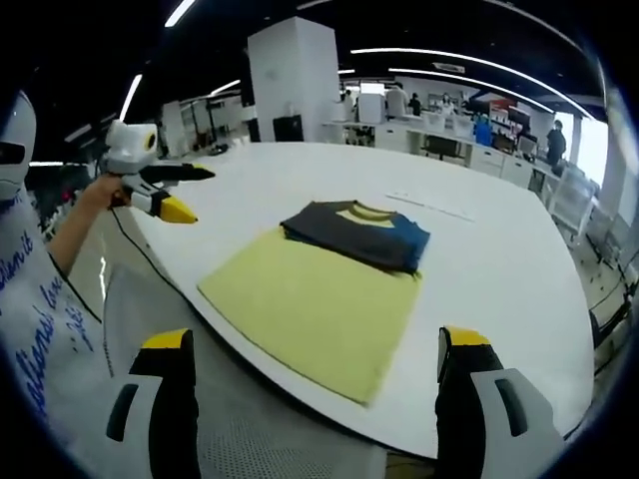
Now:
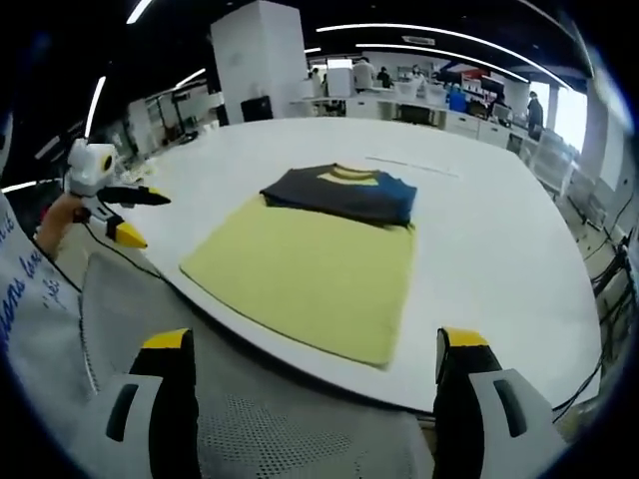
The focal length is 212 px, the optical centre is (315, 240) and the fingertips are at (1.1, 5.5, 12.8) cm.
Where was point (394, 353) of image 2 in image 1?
[377, 394]
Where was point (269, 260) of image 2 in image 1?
[279, 293]
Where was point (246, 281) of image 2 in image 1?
[256, 310]
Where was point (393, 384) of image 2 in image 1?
[373, 421]
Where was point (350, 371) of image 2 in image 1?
[337, 404]
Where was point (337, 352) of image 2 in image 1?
[328, 386]
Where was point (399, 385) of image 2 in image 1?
[378, 423]
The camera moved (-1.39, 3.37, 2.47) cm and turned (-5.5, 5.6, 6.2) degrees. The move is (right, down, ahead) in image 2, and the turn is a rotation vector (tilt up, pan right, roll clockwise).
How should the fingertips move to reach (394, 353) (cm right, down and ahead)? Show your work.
Match in image 1: (377, 394)
Lens distortion: too large to triangulate
Depth ≈ 20.1 cm
Right of the camera ≈ 8.9 cm
Down from the camera ≈ 12.7 cm
Offset = (right, down, depth) - fingertips = (8.9, 12.7, 20.1) - (1.1, 5.5, 12.8) = (7.8, 7.2, 7.3) cm
If I closed now, would that point be between the fingertips? no
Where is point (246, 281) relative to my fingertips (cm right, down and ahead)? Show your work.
Match in image 1: (256, 310)
Lens distortion: too large to triangulate
Depth ≈ 29.9 cm
Right of the camera ≈ -10.3 cm
Down from the camera ≈ 6.2 cm
Offset = (right, down, depth) - fingertips = (-10.3, 6.2, 29.9) - (1.1, 5.5, 12.8) = (-11.4, 0.7, 17.1) cm
If I closed now, would that point be between the fingertips? no
